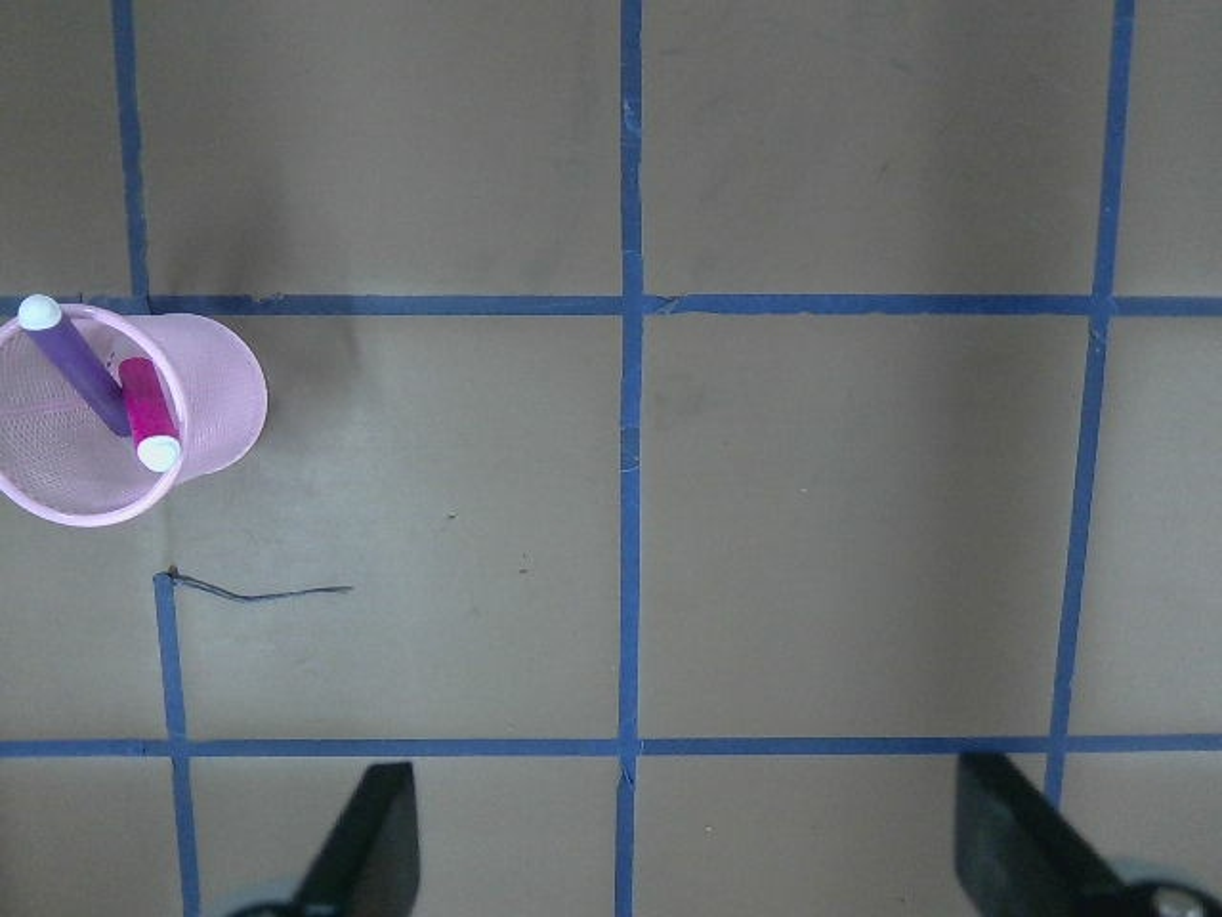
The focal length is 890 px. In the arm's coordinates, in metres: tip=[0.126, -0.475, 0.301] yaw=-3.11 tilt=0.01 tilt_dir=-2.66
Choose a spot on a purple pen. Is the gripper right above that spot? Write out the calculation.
Purple pen: at (41, 316)
Where the gripper would land: (633, 506)
Gap right in the image ≈ -0.224 m
Gap up in the image ≈ 0.098 m
Image right, in the arm's axes = (cos(yaw), sin(yaw)) = (cos(-3.11), sin(-3.11)) = (-1.000, -0.032)
Image up, in the arm's axes = (-sin(yaw), cos(yaw)) = (0.032, -1.000)
Move = gap right × image right + gap up × image up = -0.224 × (-1.000, -0.032) + 0.098 × (0.032, -1.000) = (0.227, -0.091) m
Target = tip + move = (0.126, -0.475) + (0.227, -0.091) = (0.353, -0.566) m
Length of the move = √(0.227² + (-0.091)²) = 0.245 m
Lined up (within 0.02 m)? 0.245 ≥ 0.02, so no
